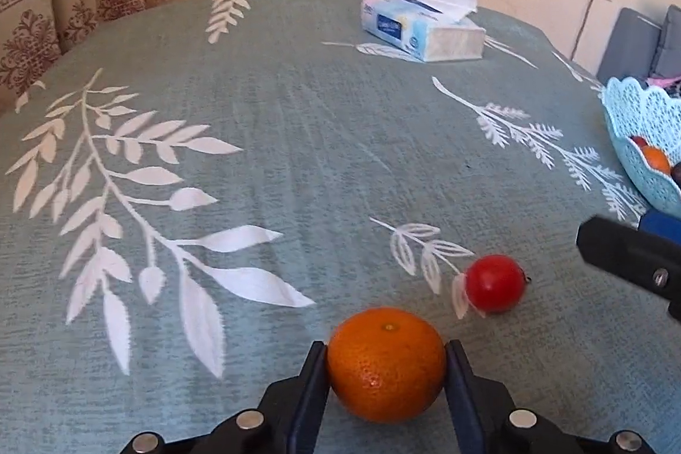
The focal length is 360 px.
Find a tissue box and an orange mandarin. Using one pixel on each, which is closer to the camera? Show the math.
Tissue box: pixel (423, 23), depth ≈ 30.5 cm
Orange mandarin: pixel (386, 364), depth ≈ 10.1 cm
Comparison: 10.1 < 30.5
Answer: orange mandarin
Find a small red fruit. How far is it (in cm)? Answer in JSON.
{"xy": [494, 283], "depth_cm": 15.2}
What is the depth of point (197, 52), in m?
0.299
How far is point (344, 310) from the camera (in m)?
0.155
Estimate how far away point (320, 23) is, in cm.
37.2
